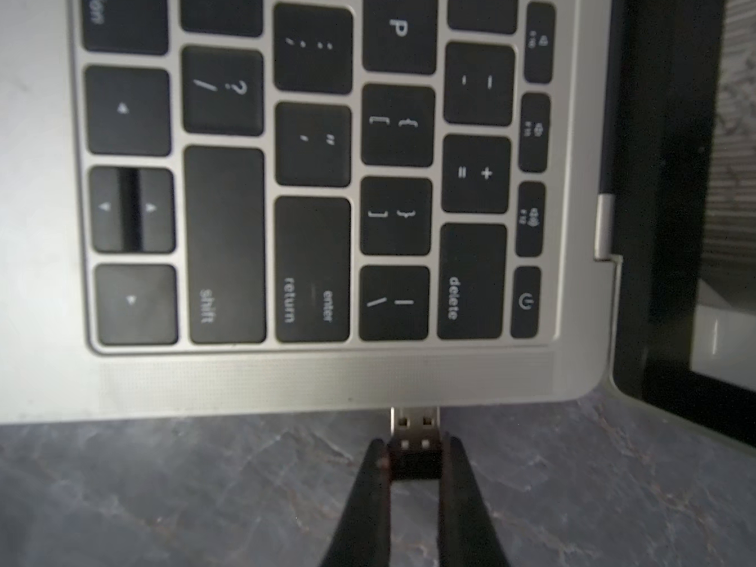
> Please report the distance between the fingertips and the laptop near (267, 165). A rough figure will do. Tell me briefly.
Something like 75 mm.
